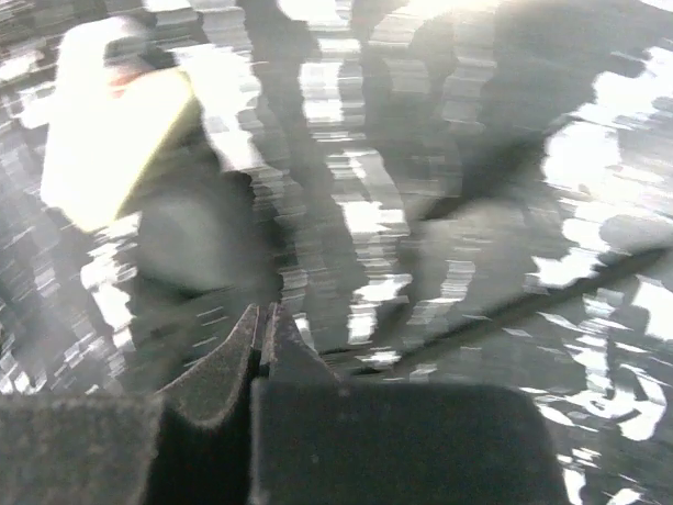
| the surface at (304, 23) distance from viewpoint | 19.7 cm |
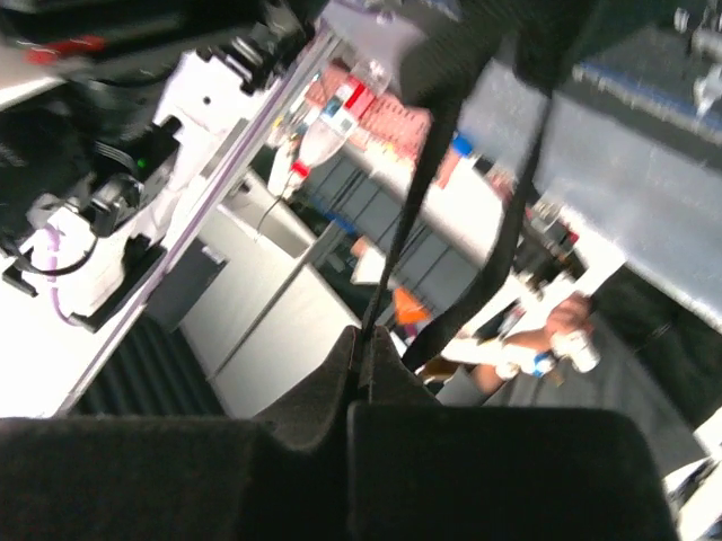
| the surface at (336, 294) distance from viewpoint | 337.9 cm |
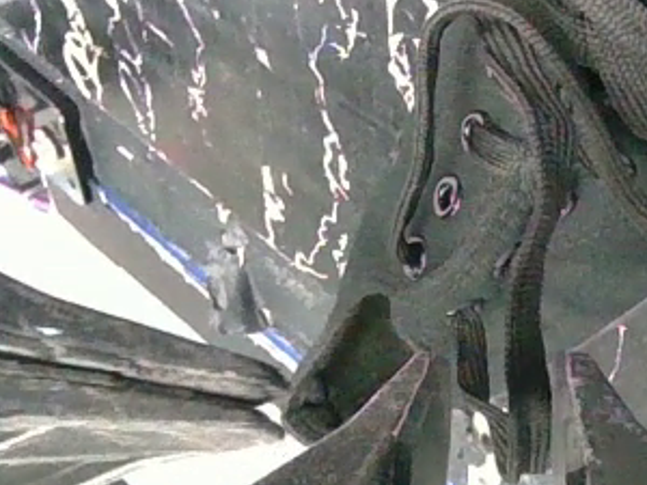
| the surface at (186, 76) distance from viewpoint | 39.1 cm |
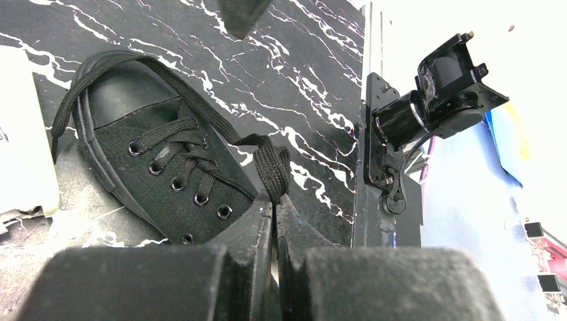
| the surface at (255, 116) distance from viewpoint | 29.1 cm |
